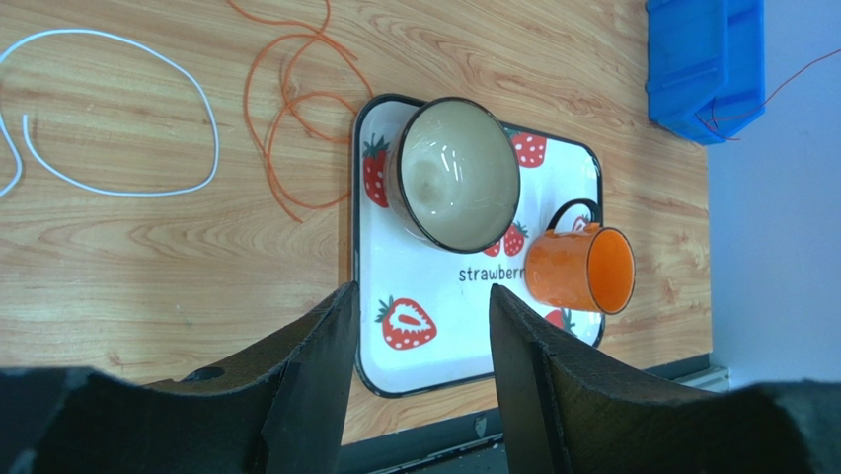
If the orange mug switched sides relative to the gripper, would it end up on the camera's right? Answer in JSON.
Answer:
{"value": "no"}
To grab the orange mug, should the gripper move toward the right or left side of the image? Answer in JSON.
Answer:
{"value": "right"}
